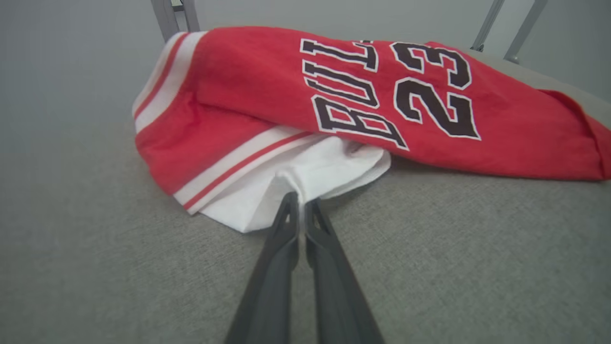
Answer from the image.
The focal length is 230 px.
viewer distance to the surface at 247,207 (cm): 14.4
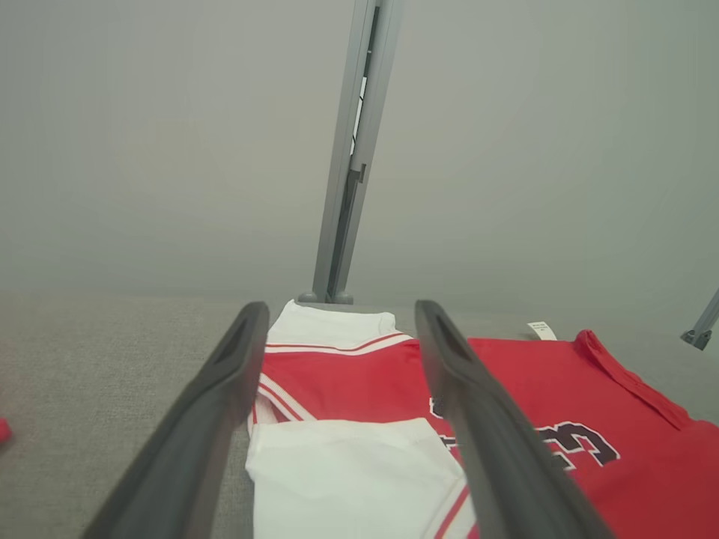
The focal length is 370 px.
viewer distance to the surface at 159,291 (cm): 66.2
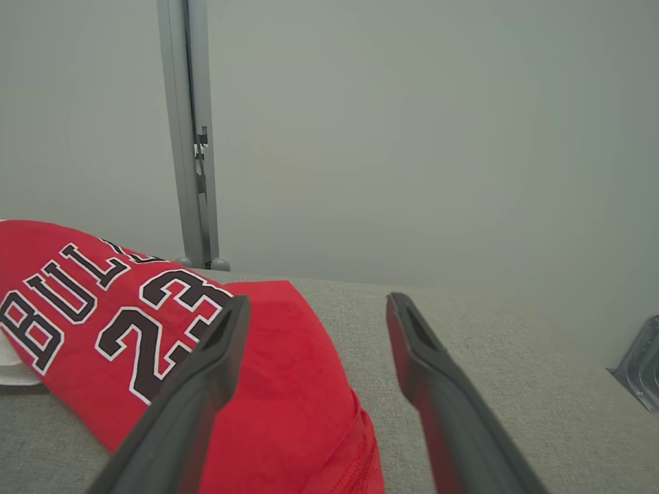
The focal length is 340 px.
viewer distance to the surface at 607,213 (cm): 63.1
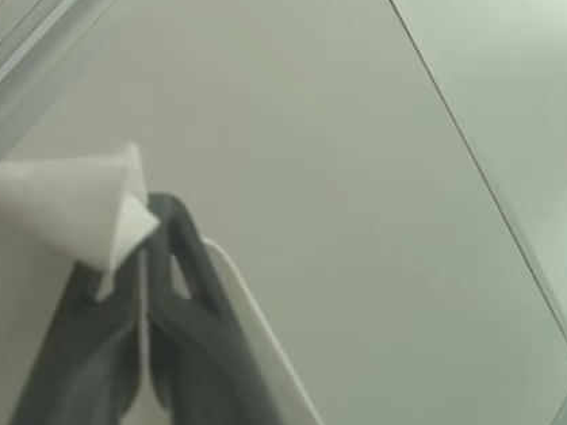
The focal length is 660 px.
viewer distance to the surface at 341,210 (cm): 66.4
